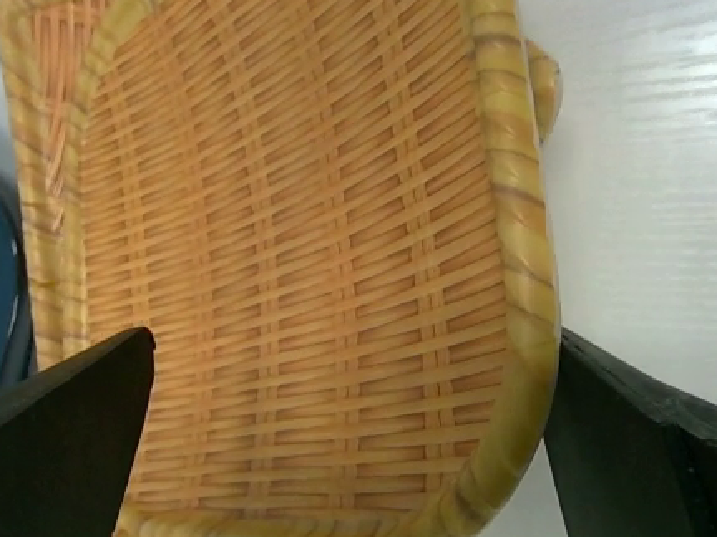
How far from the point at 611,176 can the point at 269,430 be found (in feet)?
0.420

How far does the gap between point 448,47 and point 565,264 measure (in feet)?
0.285

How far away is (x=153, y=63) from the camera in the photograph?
0.742 feet

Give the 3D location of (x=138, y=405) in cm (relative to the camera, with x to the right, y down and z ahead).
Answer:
(-4.8, 3.0, 14.3)

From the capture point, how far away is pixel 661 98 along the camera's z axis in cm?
19.5

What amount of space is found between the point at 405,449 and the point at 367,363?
0.93 inches

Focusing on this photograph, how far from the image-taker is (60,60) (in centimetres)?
24.8

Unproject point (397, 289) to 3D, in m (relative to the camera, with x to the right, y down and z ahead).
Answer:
(0.010, 0.005, 0.164)

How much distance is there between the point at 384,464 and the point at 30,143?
0.590ft

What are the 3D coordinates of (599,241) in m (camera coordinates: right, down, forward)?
(0.076, -0.009, 0.204)

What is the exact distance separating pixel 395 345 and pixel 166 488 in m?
0.090

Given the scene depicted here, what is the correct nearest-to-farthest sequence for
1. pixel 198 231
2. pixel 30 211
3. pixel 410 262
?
pixel 410 262 → pixel 198 231 → pixel 30 211

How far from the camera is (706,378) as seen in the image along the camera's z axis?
19.2 centimetres

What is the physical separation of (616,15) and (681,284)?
8.5 centimetres

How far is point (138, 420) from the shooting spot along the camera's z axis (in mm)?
143

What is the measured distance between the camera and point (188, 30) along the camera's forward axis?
21.7cm

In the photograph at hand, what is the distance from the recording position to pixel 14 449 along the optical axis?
0.304ft

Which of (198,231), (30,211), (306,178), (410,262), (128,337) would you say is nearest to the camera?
(128,337)

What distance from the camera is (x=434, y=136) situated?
15.9 cm

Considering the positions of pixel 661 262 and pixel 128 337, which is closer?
pixel 128 337

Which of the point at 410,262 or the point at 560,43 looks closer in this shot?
the point at 410,262

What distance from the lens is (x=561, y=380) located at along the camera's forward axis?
12.9 cm

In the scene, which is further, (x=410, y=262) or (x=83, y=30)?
(x=83, y=30)
